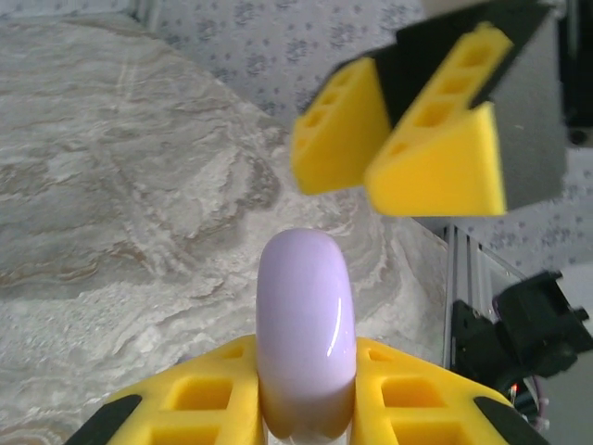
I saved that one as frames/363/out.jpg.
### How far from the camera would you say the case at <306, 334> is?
Roughly 66mm.

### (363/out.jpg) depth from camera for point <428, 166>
Approximately 102mm.

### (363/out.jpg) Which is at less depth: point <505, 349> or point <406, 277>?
Point <505, 349> is the nearer one.

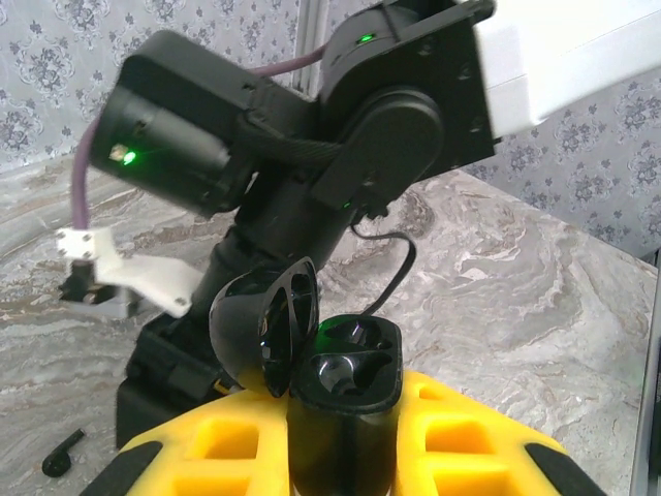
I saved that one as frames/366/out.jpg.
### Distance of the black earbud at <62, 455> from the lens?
276mm from the camera.

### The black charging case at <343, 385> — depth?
Maybe 78mm.

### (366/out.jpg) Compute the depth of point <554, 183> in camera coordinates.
Approximately 687mm.

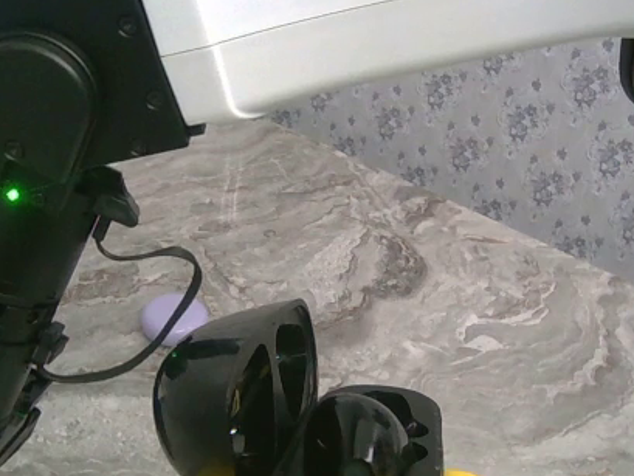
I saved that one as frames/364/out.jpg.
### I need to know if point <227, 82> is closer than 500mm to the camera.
yes

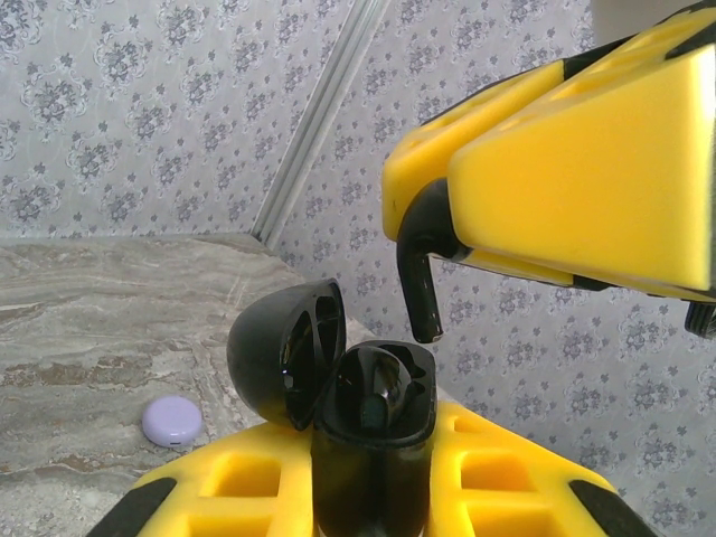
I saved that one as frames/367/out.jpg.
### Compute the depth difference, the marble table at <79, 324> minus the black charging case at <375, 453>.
The marble table at <79, 324> is farther by 380mm.

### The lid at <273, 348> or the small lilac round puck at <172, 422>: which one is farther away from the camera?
The farther one is the small lilac round puck.

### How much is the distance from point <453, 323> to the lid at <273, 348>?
Looks like 714mm.

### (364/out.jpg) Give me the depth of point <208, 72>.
It's roughly 194mm from the lens.

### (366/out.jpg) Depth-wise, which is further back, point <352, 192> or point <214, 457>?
point <352, 192>

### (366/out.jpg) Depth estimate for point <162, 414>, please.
About 200mm.

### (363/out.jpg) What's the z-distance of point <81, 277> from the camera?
Close to 300mm.

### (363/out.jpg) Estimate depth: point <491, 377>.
About 421mm from the camera.

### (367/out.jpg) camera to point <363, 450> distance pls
It's roughly 65mm from the lens.

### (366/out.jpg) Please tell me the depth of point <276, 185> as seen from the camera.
Somewhere near 196mm.

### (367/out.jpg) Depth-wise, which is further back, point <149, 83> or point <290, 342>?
Point <149, 83> is further.

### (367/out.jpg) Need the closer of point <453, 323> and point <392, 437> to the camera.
Closer: point <392, 437>

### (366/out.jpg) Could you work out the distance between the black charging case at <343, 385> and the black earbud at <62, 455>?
Close to 298mm.

